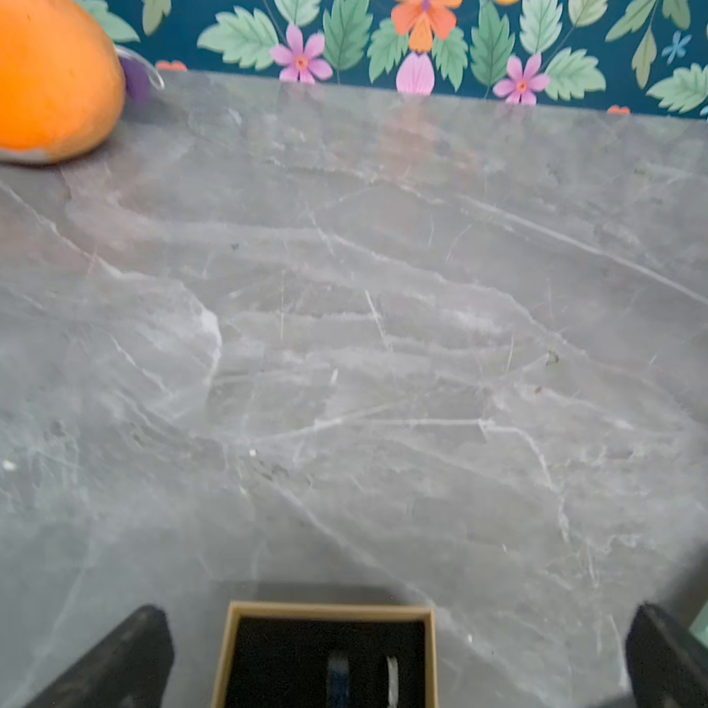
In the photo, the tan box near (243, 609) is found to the left of the gripper.
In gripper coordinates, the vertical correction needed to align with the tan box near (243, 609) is 6.7 cm down.
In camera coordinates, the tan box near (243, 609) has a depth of 17.4 cm.
